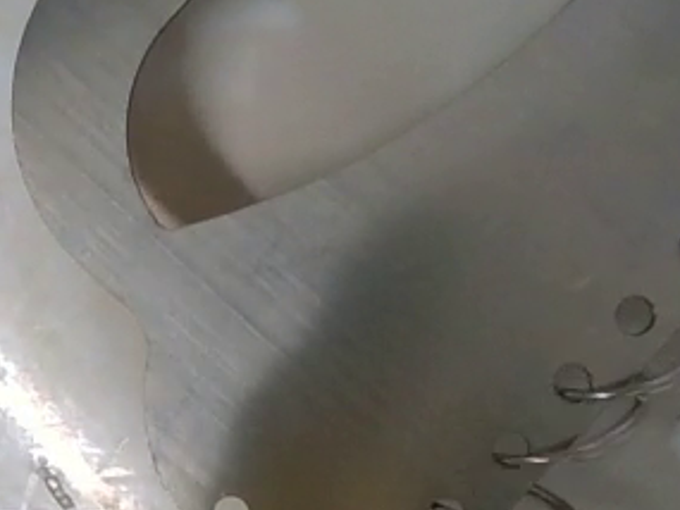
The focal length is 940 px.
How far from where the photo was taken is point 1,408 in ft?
0.409

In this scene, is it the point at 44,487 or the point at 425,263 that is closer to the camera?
the point at 425,263

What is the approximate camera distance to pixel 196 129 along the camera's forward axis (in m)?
0.121

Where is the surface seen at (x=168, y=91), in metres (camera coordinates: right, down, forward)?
(-0.022, -0.021, 0.120)

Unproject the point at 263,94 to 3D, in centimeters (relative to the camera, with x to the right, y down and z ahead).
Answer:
(-1.0, -2.0, 12.1)

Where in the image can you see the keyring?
(633, 384)

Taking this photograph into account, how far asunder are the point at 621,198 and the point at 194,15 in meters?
0.056

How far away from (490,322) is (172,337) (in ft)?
0.117

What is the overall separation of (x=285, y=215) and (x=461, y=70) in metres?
0.031

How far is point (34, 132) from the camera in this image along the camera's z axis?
0.116m

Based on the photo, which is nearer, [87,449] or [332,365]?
[332,365]

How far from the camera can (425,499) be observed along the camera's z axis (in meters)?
0.107

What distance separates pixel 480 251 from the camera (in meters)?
0.106

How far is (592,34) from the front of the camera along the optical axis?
0.358 feet

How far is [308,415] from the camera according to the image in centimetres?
10.5

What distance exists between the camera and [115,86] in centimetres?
11.6
